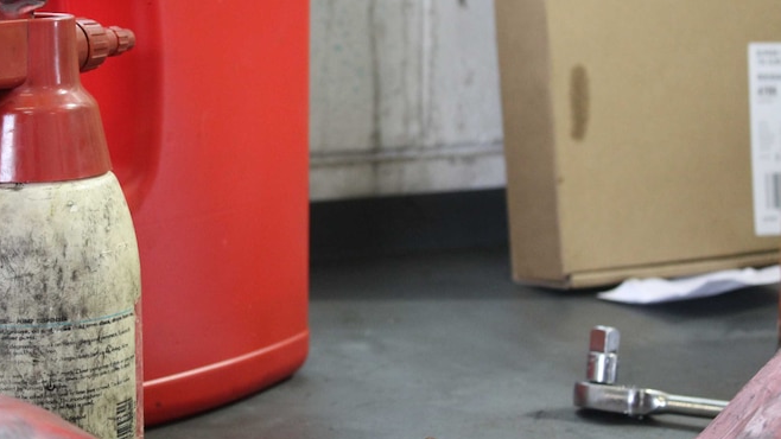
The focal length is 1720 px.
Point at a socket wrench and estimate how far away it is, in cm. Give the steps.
Location: (629, 395)
Edges: (585, 367), (711, 418)
Size in the image = √((711 - 585)² + (418 - 367)²) = 136 px
Physical size ≈ 7.6 cm
Distance from the camera = focal length · physical size / size in the image = 1720 · 7.6 / 136 = 96.1 cm
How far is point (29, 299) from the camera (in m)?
0.733
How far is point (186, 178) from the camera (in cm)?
94.0
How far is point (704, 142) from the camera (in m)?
1.271
